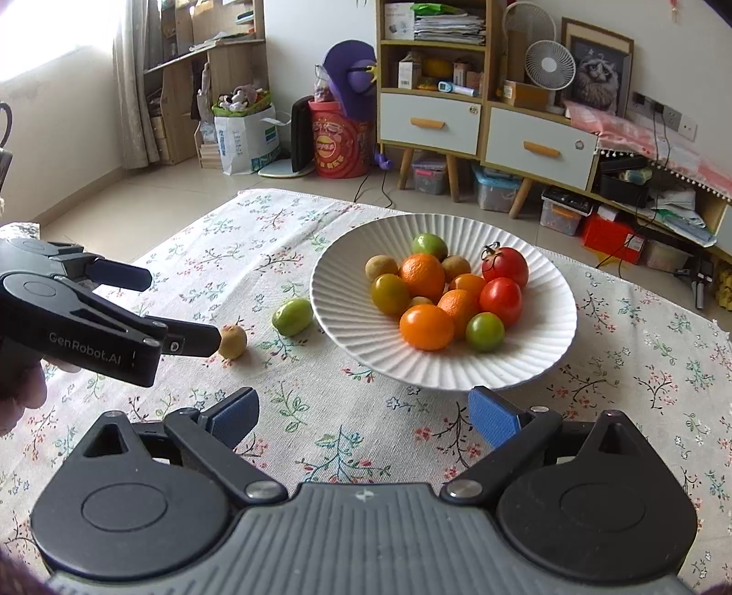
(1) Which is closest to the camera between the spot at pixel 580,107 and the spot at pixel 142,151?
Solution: spot at pixel 580,107
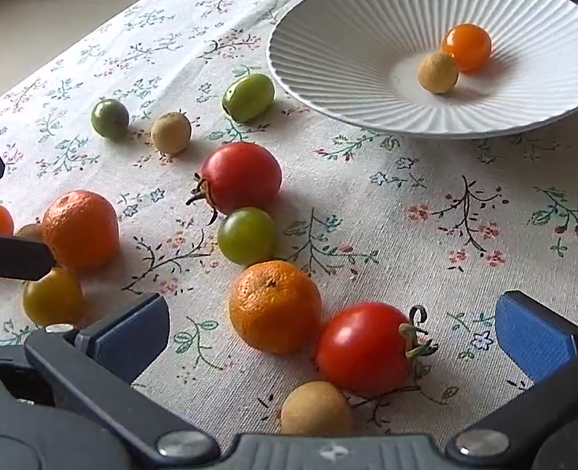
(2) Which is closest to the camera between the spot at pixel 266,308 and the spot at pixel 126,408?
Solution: spot at pixel 126,408
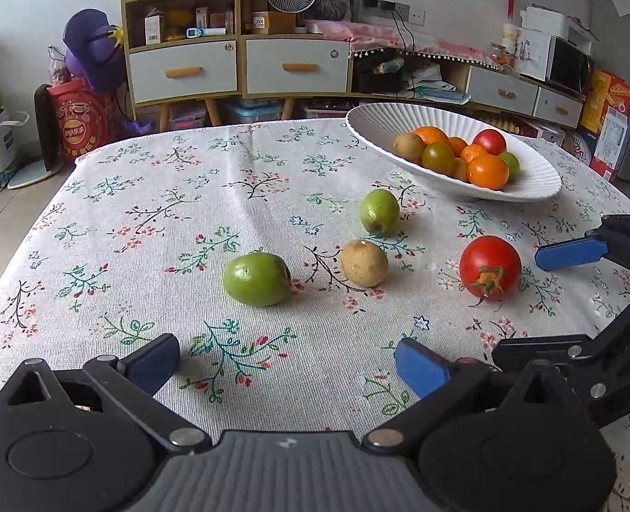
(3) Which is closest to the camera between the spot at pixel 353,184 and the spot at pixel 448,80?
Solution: spot at pixel 353,184
